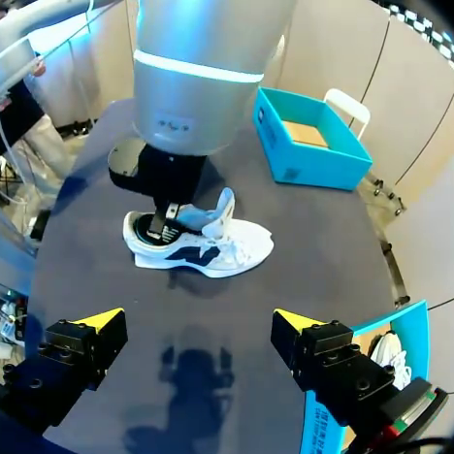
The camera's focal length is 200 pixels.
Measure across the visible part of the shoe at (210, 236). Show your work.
Actual size ≈ 26.2 cm
Endpoints: (133, 255), (258, 225)
Size in pixels = √((258 - 133)² + (255 - 225)²) = 129 px
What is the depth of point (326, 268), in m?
0.415
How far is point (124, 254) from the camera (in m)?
0.426
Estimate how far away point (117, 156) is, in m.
0.215
